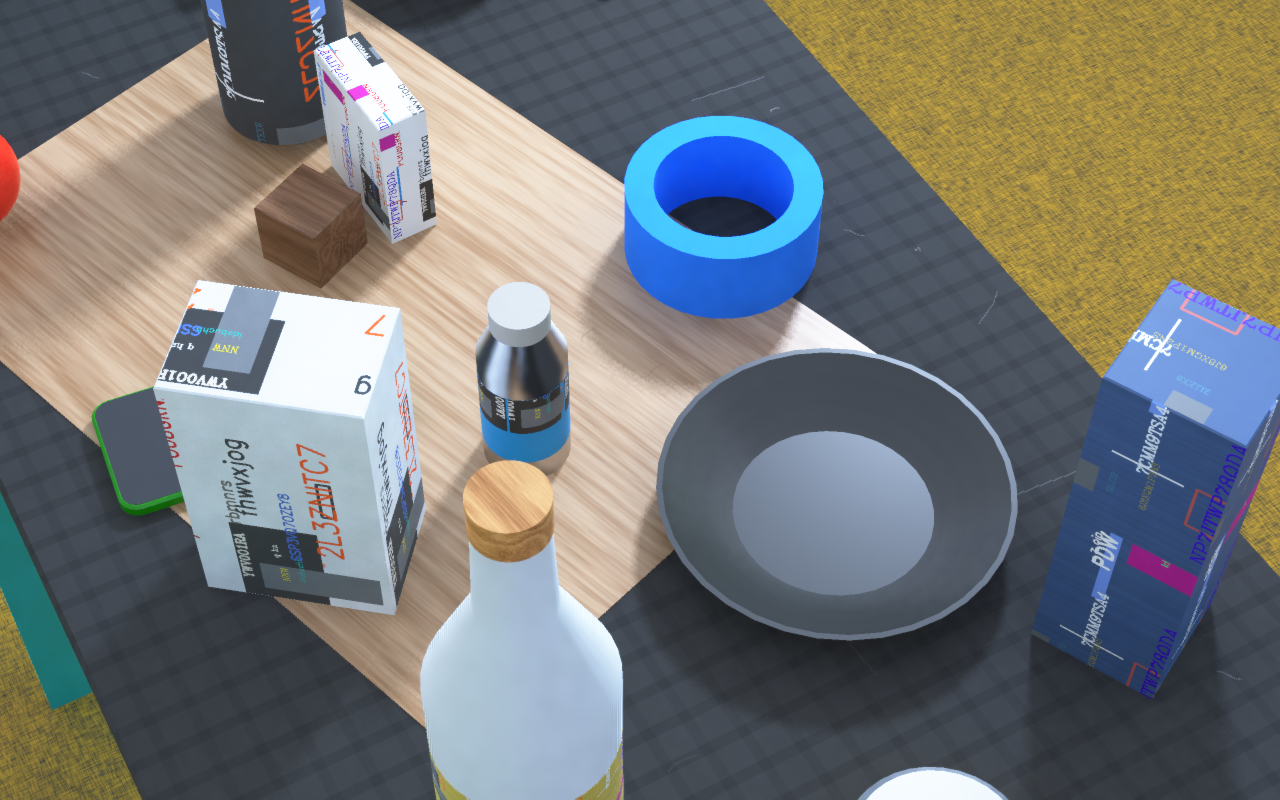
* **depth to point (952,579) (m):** 1.026
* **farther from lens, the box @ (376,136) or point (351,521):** box @ (376,136)
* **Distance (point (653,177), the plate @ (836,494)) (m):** 0.207
